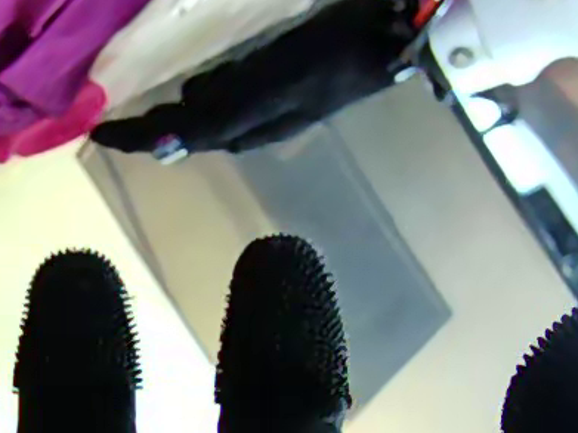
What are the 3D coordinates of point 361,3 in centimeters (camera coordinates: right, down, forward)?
(3.2, -10.9, 45.9)

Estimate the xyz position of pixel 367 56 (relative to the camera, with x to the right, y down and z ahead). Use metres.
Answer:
(0.036, -0.081, 0.456)

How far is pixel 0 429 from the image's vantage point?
1.935 feet

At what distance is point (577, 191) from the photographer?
5.168ft

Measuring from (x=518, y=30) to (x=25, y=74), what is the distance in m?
0.24

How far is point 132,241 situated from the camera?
2.462 ft

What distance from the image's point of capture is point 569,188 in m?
1.57

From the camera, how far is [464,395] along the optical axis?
3.242ft

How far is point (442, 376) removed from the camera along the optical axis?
3.205 ft

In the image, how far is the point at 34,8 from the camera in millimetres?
369

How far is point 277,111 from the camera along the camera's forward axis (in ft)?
1.52

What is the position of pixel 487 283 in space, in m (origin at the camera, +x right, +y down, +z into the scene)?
(0.230, 0.086, 1.081)

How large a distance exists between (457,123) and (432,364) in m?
0.33

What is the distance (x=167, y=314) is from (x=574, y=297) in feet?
2.05

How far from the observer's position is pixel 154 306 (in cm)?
74.3
